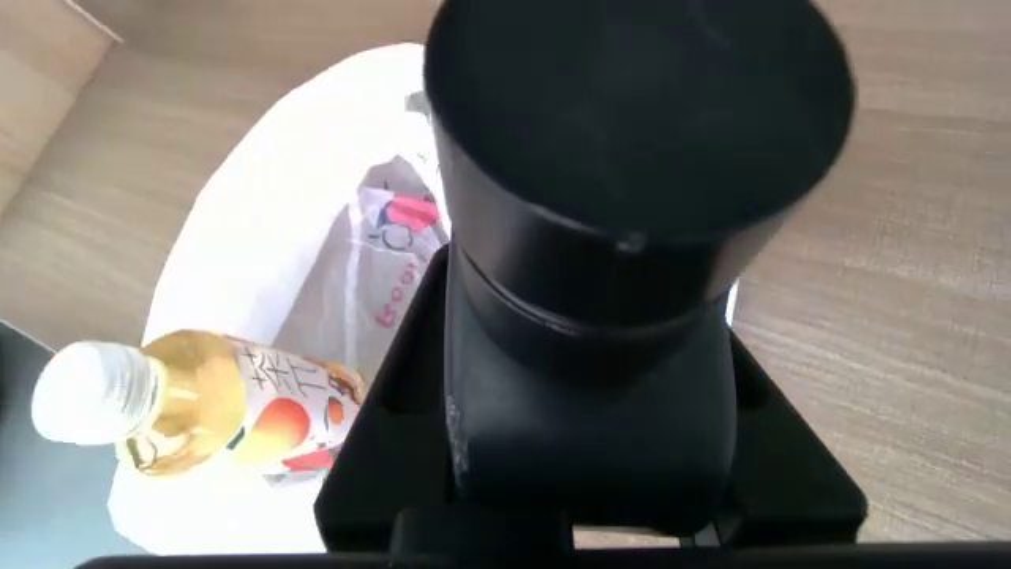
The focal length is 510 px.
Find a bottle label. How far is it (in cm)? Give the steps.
Pixel: (304, 392)
Endpoints: (269, 473), (299, 356)
Apparent size = sqrt((299 - 269)**2 + (473 - 356)**2) = 121 px
True size ~ 6.5 cm
Depth = focal length * true size / apparent size = 510 * 6.5 / 121 = 27.4 cm
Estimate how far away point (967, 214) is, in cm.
28.4
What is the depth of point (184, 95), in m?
0.550
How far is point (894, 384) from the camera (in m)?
0.266
